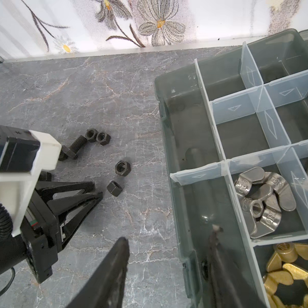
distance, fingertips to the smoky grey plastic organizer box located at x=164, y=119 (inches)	6.5
